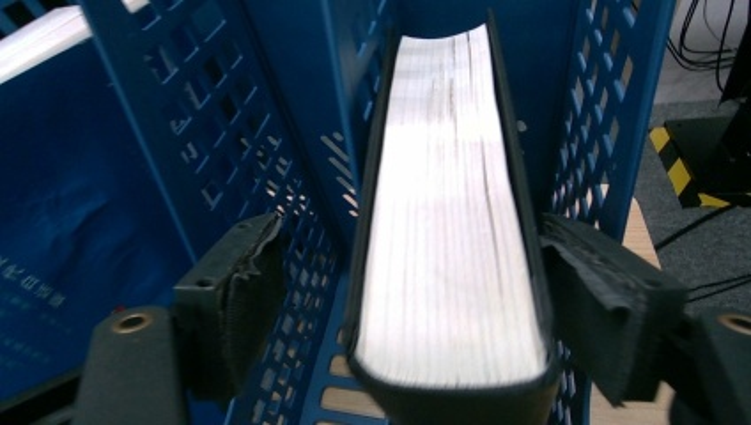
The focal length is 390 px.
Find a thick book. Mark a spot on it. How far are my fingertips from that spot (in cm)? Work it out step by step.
Where the fingertips would meet: at (404, 234), depth: about 11.2 cm
Thick book: at (449, 326), depth: about 7.4 cm
Forward = object depth - fingertip depth = 7.4 - 11.2 = -3.8 cm
Right of the fingertips: about 0.6 cm
Down from the fingertips: about 1.6 cm
Straight-line distance = sqrt(forward^2 + right^2 + down^2) = sqrt((-3.8)^2 + 0.6^2 + 1.6^2) = 4.2 cm
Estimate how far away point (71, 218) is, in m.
0.15
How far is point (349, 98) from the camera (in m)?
0.12
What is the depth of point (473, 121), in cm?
11.1
